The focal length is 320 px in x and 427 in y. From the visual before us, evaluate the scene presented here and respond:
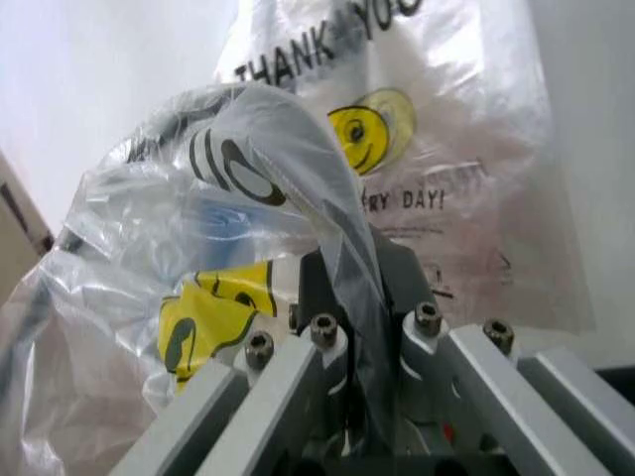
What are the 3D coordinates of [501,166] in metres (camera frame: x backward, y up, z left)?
(-0.249, 0.044, -0.145)

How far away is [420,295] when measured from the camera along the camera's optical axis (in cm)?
10.0

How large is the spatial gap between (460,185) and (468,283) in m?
0.070

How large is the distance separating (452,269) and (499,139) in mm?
102

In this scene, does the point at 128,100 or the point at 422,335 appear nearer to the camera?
the point at 422,335

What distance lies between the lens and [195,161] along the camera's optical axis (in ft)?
0.472

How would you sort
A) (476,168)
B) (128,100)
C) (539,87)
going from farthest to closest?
(128,100), (476,168), (539,87)

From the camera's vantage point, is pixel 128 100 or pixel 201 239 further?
pixel 128 100

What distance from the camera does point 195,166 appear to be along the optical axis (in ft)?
0.476

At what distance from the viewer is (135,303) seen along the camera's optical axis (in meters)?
0.162

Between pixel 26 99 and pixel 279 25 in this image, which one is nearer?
pixel 279 25

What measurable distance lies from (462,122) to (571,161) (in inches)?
5.79

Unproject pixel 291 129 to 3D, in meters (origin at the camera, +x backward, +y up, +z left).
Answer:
(-0.117, 0.030, 0.009)

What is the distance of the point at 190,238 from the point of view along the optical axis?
0.154 metres

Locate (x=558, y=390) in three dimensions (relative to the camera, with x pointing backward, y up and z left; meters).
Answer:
(-0.067, -0.024, -0.051)

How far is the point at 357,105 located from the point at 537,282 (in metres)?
0.205

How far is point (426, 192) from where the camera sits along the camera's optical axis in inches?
12.27

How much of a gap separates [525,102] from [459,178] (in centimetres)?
6.6

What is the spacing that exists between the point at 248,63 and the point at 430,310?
1.144ft

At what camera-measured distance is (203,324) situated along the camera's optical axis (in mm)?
129

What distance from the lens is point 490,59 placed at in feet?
0.776

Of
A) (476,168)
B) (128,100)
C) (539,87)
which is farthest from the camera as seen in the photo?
(128,100)

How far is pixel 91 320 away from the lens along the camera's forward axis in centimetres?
16.8
